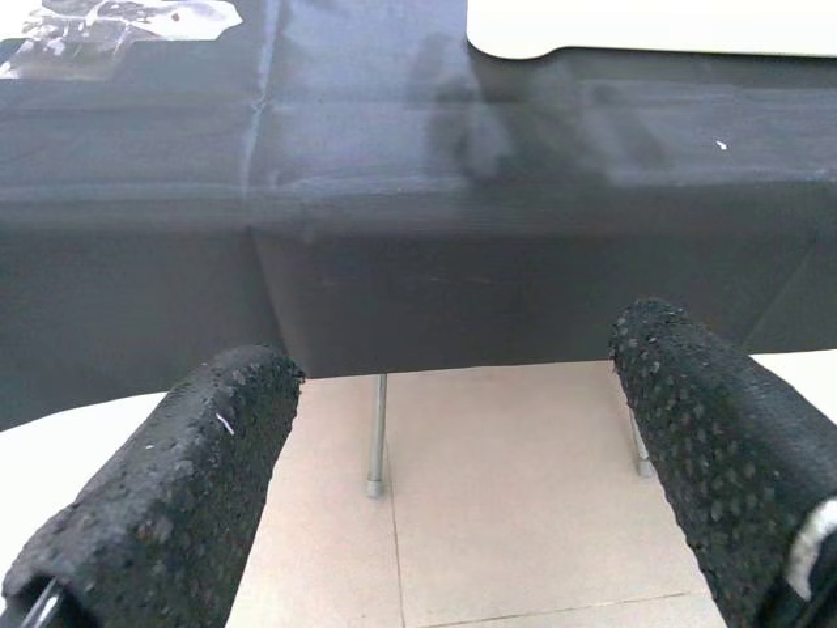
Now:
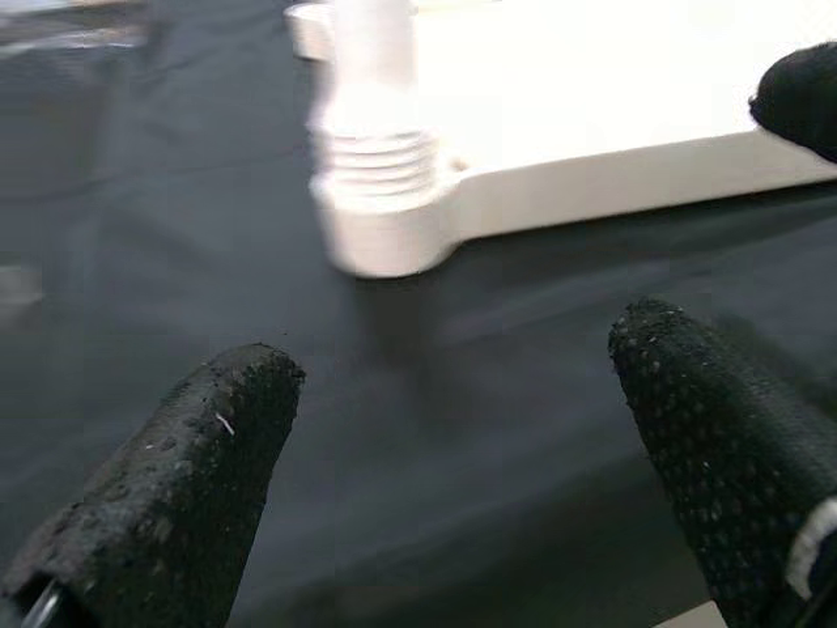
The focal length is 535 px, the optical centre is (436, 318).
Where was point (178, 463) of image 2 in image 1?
on the gripper
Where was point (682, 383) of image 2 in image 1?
on the gripper
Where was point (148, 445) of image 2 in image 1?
on the gripper
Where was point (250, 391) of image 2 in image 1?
on the gripper
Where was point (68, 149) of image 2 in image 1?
out of view
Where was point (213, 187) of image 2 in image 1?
out of view
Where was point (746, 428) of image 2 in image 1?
on the gripper
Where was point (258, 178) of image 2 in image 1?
out of view
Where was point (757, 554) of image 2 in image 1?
on the gripper
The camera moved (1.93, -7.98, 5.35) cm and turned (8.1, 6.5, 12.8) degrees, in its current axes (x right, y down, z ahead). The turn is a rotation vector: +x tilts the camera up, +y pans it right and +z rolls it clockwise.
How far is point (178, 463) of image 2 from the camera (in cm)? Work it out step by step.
Match in image 1: it moves with the camera, so can't triangulate
Estimated depth ≈ 6.4 cm
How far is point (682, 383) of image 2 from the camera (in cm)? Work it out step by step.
Match in image 1: it moves with the camera, so can't triangulate
Estimated depth ≈ 8.0 cm
